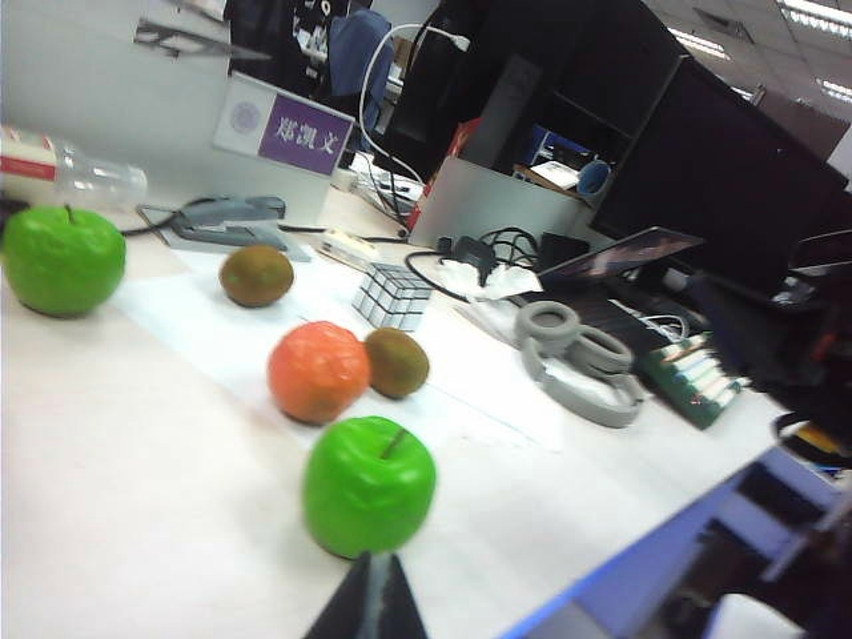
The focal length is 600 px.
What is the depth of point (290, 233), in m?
0.826
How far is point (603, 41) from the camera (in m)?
1.154
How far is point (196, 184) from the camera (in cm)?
72.5
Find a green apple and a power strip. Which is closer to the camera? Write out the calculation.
Green apple: at (368, 486), depth ≈ 33.4 cm
Power strip: at (338, 245), depth ≈ 80.5 cm
Comparison: 33.4 < 80.5
Answer: green apple
